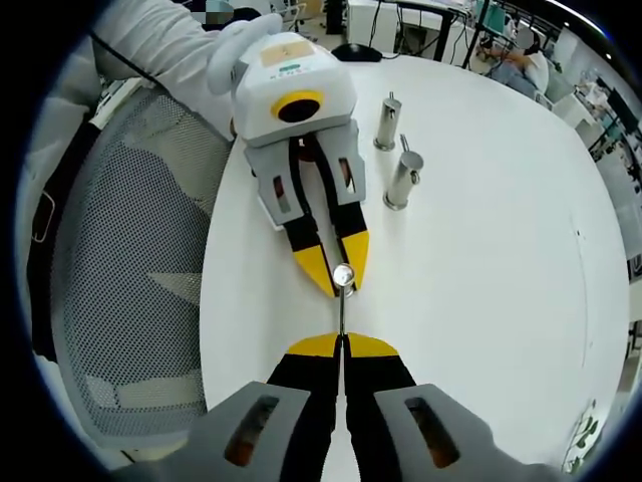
In camera coordinates, the held metal pin at pixel <343, 274> has a depth of 122mm.
Between the point at <418, 336> and the point at <371, 229>, the one that lies farther from the camera is the point at <371, 229>.
Relative to the point at <261, 388>, the point at <445, 322> is further back by 112mm.
The estimated distance from the held metal pin at pixel <343, 274> to the point at <445, 322> is 120mm.
